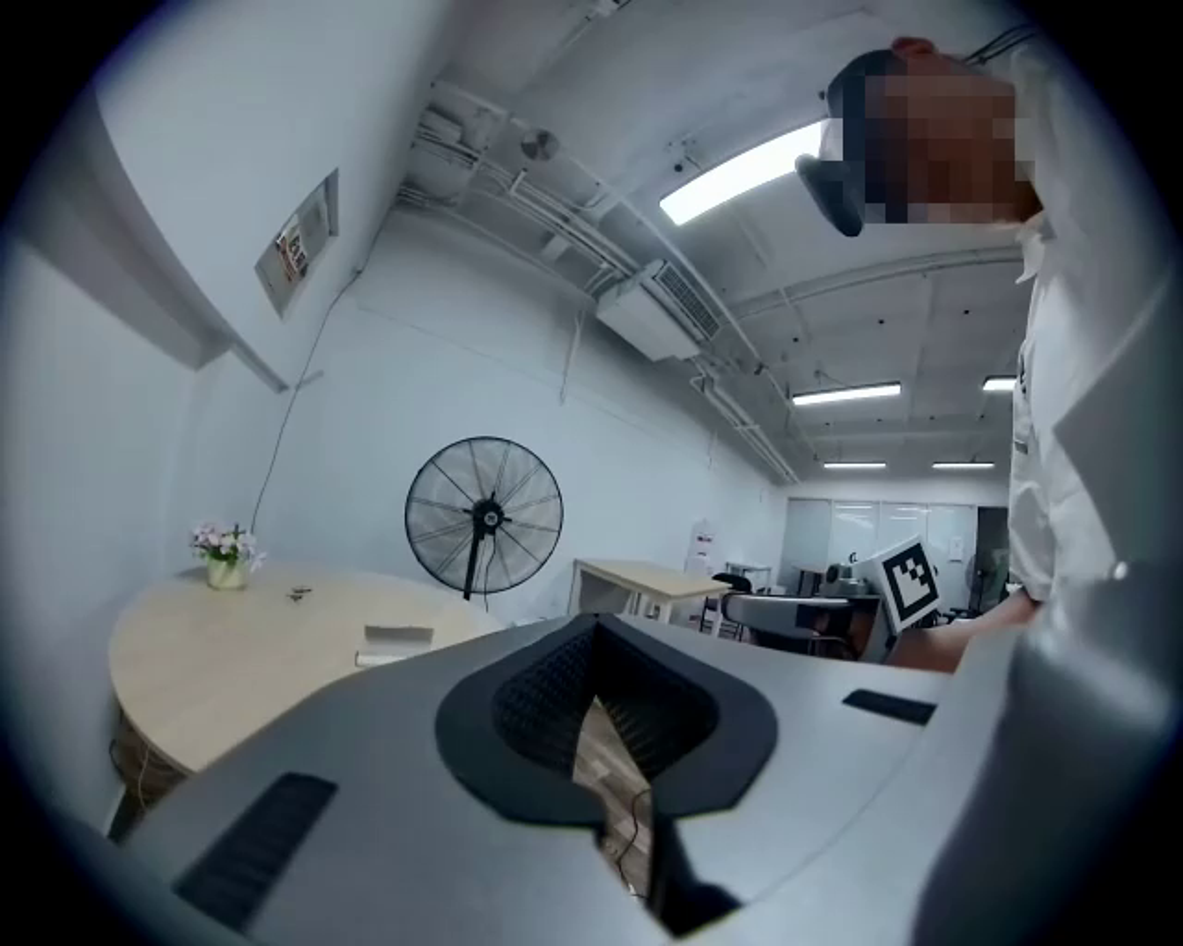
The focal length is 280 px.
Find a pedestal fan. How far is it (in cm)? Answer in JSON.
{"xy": [483, 488], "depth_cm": 134.9}
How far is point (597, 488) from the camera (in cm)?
265.9
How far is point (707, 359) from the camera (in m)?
2.94
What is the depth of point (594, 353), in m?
2.62
